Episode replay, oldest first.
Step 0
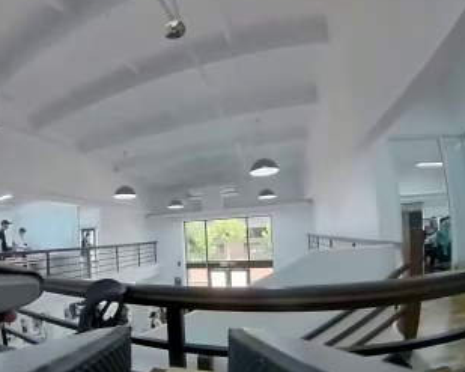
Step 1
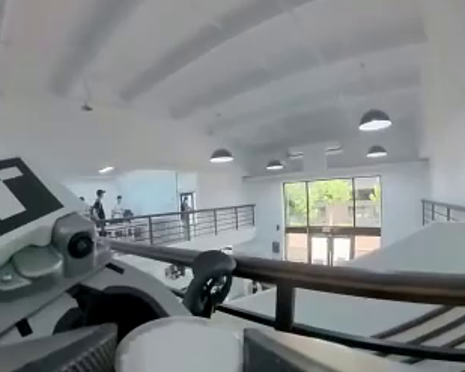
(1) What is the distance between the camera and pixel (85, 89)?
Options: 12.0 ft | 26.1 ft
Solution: 12.0 ft
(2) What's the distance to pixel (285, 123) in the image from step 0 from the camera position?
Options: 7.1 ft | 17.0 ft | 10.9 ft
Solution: 17.0 ft
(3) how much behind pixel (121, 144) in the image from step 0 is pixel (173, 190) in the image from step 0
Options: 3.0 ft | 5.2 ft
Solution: 5.2 ft
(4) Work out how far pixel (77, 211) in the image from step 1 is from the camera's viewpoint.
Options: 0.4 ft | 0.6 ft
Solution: 0.4 ft
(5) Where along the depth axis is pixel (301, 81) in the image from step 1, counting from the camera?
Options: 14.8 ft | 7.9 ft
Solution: 14.8 ft
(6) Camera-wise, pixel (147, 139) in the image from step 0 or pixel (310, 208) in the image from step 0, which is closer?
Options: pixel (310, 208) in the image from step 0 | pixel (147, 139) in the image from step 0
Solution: pixel (147, 139) in the image from step 0
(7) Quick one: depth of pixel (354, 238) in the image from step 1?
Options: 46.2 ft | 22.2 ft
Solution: 22.2 ft
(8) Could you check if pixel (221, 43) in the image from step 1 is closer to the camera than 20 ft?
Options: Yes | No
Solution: Yes
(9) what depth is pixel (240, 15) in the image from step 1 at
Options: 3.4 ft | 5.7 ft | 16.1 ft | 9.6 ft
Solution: 9.6 ft
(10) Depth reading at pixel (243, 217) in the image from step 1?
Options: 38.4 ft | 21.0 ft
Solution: 21.0 ft
